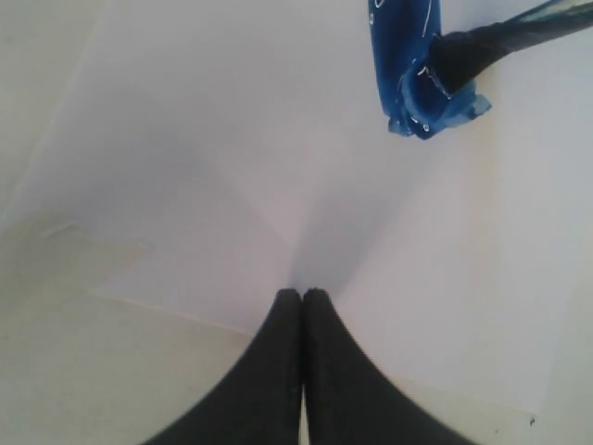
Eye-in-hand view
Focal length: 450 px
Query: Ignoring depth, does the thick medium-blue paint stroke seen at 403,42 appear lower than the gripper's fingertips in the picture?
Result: no
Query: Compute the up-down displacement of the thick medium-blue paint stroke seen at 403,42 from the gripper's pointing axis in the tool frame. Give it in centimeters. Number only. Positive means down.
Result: -6.8
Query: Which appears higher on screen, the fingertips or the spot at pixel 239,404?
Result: the fingertips
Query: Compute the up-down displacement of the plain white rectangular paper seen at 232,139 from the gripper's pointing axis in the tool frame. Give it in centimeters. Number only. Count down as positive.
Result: -4.5
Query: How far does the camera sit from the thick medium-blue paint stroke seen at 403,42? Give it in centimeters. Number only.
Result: 14.8
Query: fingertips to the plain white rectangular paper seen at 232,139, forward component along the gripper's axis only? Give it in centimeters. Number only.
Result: 1.7
